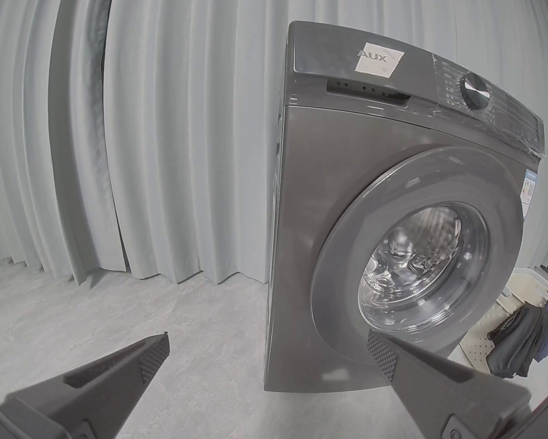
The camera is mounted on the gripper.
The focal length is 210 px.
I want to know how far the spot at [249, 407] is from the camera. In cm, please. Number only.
46.9

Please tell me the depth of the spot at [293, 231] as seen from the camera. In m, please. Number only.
0.323

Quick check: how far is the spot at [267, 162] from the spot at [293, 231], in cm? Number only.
51.8

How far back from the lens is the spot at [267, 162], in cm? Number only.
78.3

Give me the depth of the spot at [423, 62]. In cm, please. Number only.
22.6

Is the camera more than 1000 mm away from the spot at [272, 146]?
no

